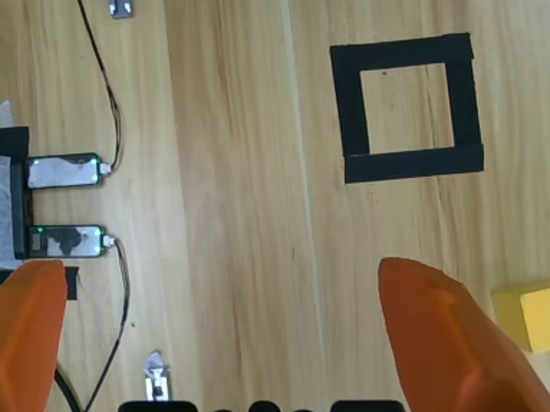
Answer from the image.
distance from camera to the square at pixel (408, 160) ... 41 cm
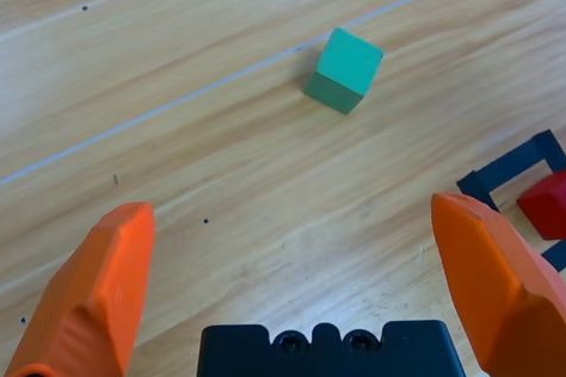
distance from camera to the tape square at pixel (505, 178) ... 38 cm
